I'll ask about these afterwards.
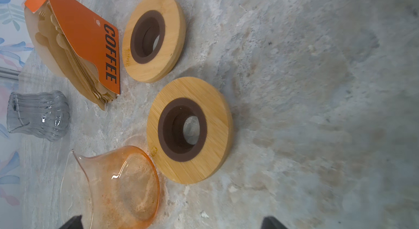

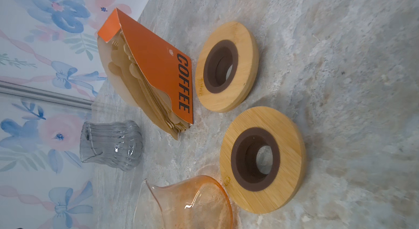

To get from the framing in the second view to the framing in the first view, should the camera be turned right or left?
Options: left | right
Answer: right
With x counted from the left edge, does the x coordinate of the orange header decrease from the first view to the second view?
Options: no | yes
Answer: no
